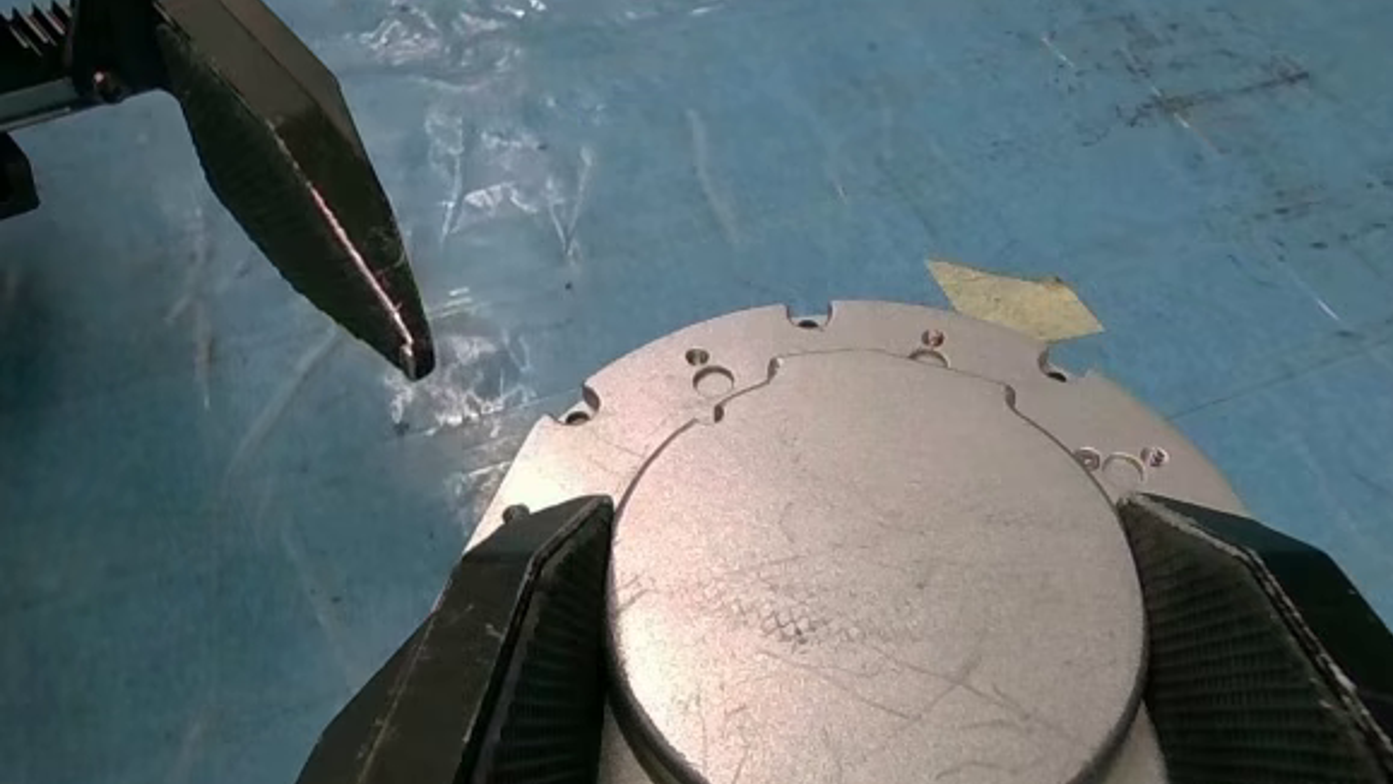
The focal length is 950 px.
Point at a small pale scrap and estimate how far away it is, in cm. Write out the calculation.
Pixel: (1045, 309)
Endpoints: (944, 293), (1094, 316)
Apparent size = sqrt((1094 - 944)**2 + (316 - 293)**2) = 152 px
Real size ~ 2.9 cm
Distance from the camera = focal length * real size / apparent size = 950 * 2.9 / 152 = 18.1 cm
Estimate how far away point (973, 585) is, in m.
0.09
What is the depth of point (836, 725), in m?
0.08
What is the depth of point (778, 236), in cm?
20.0
